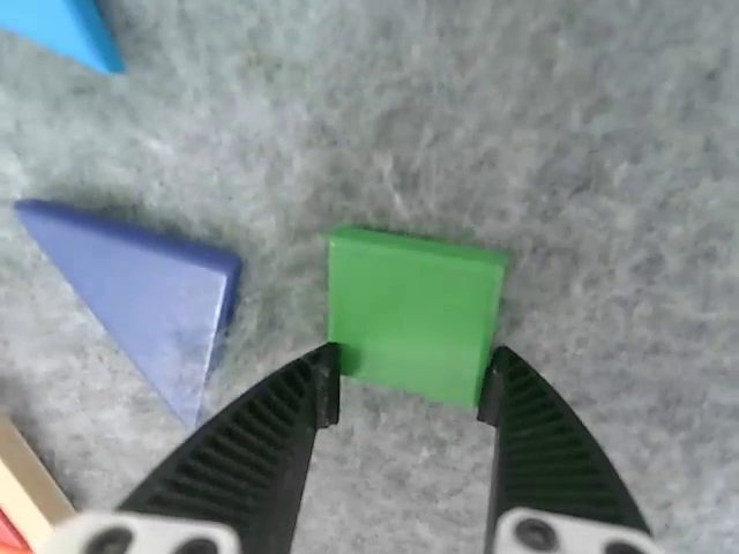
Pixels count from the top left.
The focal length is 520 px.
| nearer of the spot at pixel (377, 406) and the green square at (416, 314) | the green square at (416, 314) |
| the purple triangle at (143, 299) depth (from camera) | 0.114 metres |
| the spot at pixel (486, 275) observed depth | 0.099 metres |
